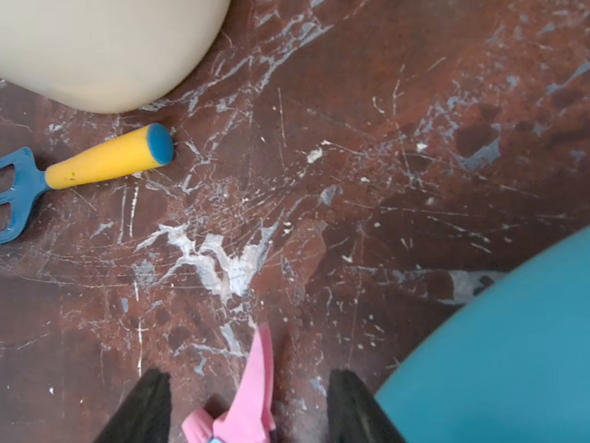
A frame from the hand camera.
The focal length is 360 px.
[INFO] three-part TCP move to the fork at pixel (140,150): Left by 0.067 meters; up by 0.006 meters; forward by 0.140 meters
